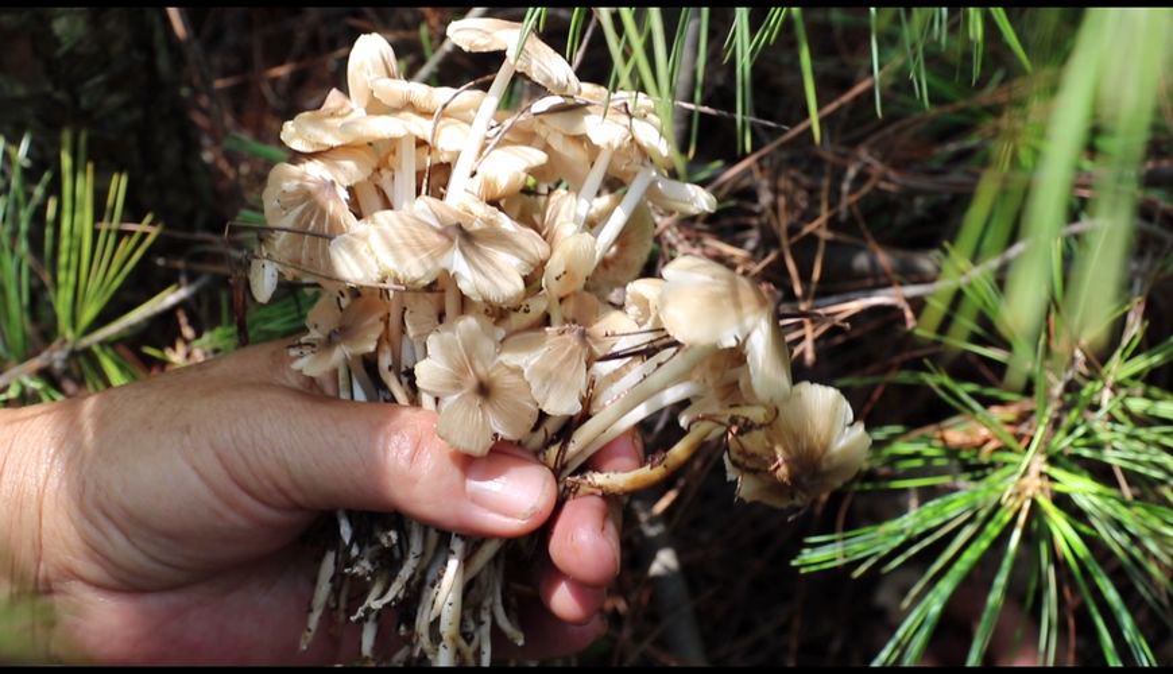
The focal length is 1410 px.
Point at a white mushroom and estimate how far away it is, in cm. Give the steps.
Pixel: (514, 61)
Endpoints: (452, 197), (522, 26)
Span in pixels = √((522 - 452)² + (197 - 26)²) = 185 px
Real span ≈ 3.9 cm
Distance = focal length · real span / span in pixels = 1410 · 3.9 / 185 = 29.7 cm
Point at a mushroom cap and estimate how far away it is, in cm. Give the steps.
Pixel: (727, 320)
Endpoints: (668, 264), (789, 379)
Span in pixels = √((789 - 668)² + (379 - 264)²) = 167 px
Real span ≈ 3.2 cm
Distance = focal length · real span / span in pixels = 1410 · 3.2 / 167 = 27.0 cm
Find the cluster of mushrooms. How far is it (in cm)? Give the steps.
Pixel: (519, 316)
Endpoints: (352, 51), (638, 488)
Span in pixels = √((638 - 352)² + (488 - 51)²) = 522 px
Real span ≈ 11.2 cm
Distance = focal length · real span / span in pixels = 1410 · 11.2 / 522 = 30.3 cm
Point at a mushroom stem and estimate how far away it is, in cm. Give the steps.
Pixel: (627, 405)
Endpoints: (548, 464), (715, 347)
Span in pixels = √((715 - 548)² + (464 - 347)²) = 204 px
Real span ≈ 4.3 cm
Distance = focal length · real span / span in pixels = 1410 · 4.3 / 204 = 29.7 cm
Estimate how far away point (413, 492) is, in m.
0.303
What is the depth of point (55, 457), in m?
0.333
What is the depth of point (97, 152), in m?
0.422
